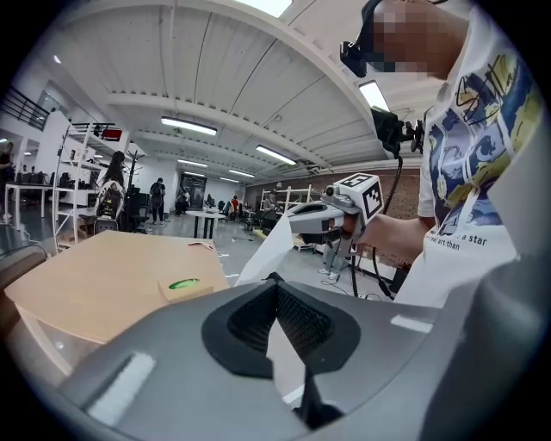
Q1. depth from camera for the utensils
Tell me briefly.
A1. No utensils in view, so I can't say.

Q2. hey which is further back, the surface at (188,153) or the tissue box
Tell me briefly.
A2. The surface at (188,153) lies farther out.

